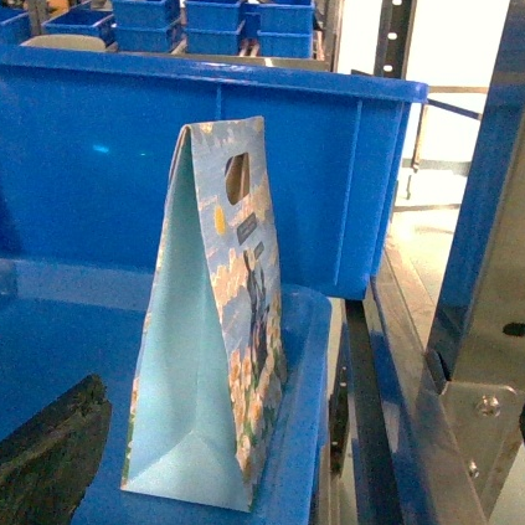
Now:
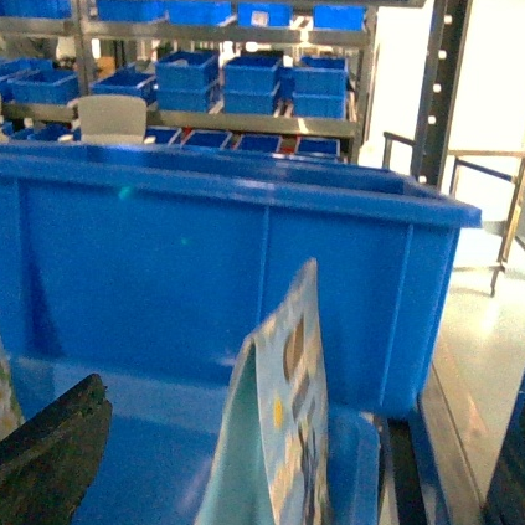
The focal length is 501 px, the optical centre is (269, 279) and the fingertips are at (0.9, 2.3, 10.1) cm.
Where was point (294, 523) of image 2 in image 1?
[241, 328]
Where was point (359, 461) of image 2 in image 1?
[311, 326]
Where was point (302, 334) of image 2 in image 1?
[247, 172]
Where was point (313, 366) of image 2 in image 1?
[261, 214]
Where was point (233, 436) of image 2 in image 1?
[175, 227]
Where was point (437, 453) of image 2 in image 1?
[386, 317]
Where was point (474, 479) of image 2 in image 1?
[418, 336]
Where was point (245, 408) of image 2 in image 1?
[184, 200]
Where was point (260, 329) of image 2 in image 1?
[196, 123]
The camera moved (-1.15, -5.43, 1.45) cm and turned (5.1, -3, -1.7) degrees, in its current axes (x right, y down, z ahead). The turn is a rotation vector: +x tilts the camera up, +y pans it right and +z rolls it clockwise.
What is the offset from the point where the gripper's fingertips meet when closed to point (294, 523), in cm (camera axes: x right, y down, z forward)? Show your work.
Match in image 1: (241, 328)
Lens distortion: small
Without the rotation = (241, 328) rotated by (-5.1, 3, 1.7) degrees = (265, 373)
Parallax in y = 373 − 523 = -150 px
Pixels from centre = 373 − 279 = 94 px
Depth = (focal length × move down − pixels from centre × move ahead) ÷ parallax = (501 × (-5.43) − 94 × 1.45) ÷ (-150) = (-2720.43 − 136.3) ÷ (-150) = -2856.73 ÷ (-150) = 19.0 cm
Right of the camera = (x − centre x) × depth ÷ focal length = (294 − 269) × 19.0 ÷ 501 = 0.9 cm
Down from the camera = (y − centre y) × depth ÷ focal length = (523 − 279) × 19.0 ÷ 501 = 9.3 cm
Offset = (right, down, depth) − fingertips = (0.9, 9.3, 19.0) − (0.9, 2.3, 10.1) = (0.0, 7.0, 8.9) cm
Between the fingers? no
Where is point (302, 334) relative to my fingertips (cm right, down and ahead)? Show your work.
Match in image 1: (247, 172)
Lens distortion: small
Without the rotation = (247, 172) rotated by (-5.1, 3, 1.7) degrees = (276, 218)
Parallax in y = 218 − 334 = -116 px
Pixels from centre = 218 − 279 = -61 px
Depth = (focal length × move down − pixels from centre × move ahead) ÷ parallax = (501 × (-5.43) − (-61) × 1.45) ÷ (-116) = (-2720.43 − (-88.45)) ÷ (-116) = -2631.98 ÷ (-116) = 22.7 cm
Right of the camera = (x − centre x) × depth ÷ focal length = (302 − 269) × 22.7 ÷ 501 = 1.5 cm
Down from the camera = (y − centre y) × depth ÷ focal length = (334 − 279) × 22.7 ÷ 501 = 2.5 cm
Offset = (right, down, depth) − fingertips = (1.5, 2.5, 22.7) − (0.9, 2.3, 10.1) = (0.6, 0.2, 12.6) cm
Between the fingers? no
